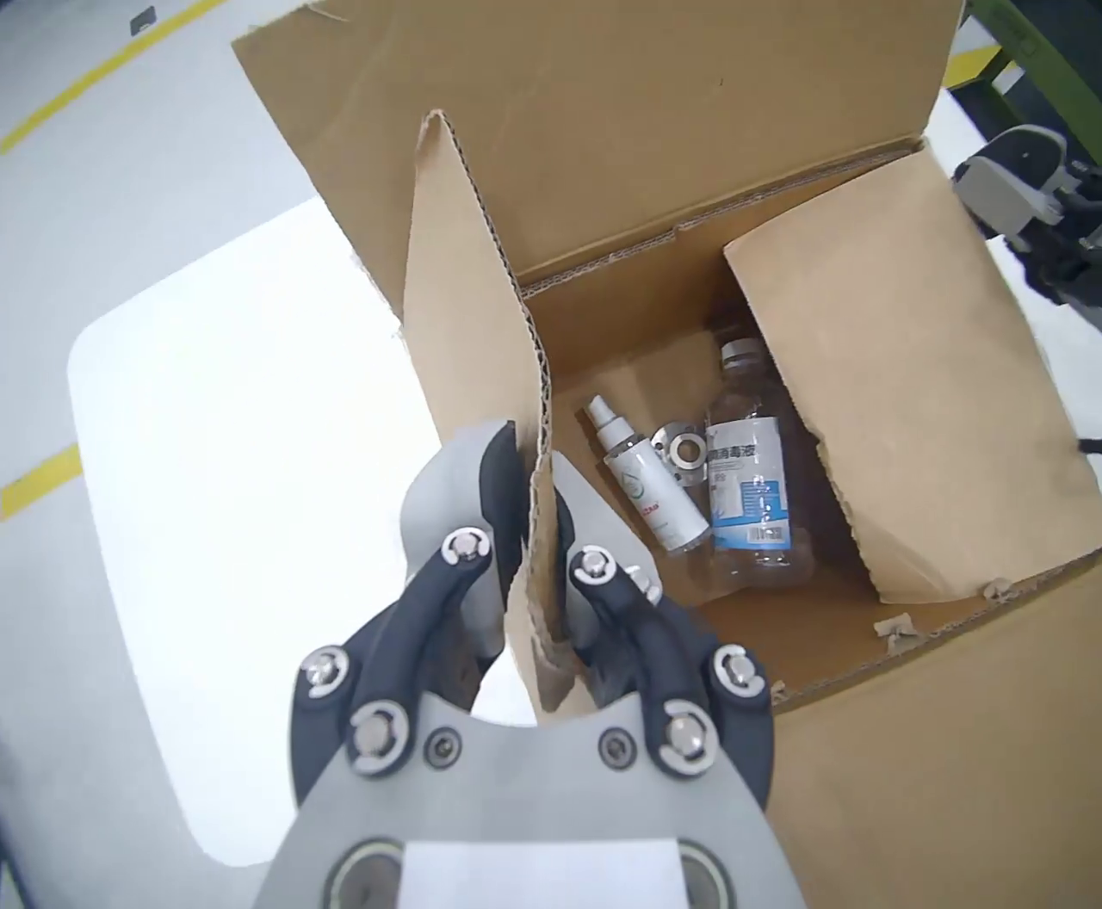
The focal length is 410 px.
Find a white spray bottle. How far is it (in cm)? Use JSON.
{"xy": [646, 485], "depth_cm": 31.1}
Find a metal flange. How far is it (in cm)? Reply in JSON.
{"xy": [685, 449], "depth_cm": 34.3}
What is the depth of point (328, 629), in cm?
36.7
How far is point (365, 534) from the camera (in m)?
0.374
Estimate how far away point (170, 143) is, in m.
1.174
